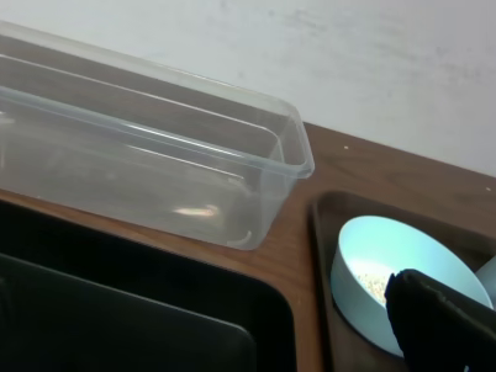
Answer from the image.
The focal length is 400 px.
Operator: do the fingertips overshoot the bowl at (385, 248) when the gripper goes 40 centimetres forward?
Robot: Yes.
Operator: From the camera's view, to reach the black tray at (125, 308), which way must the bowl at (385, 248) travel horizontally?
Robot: Left.
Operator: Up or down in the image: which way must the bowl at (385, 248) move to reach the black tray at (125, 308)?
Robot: Down.
